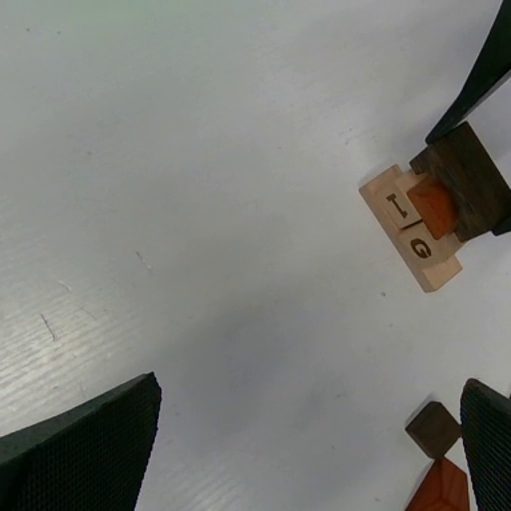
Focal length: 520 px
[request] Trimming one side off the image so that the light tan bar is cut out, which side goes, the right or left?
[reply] right
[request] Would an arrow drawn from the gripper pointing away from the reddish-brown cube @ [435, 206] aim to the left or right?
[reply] left
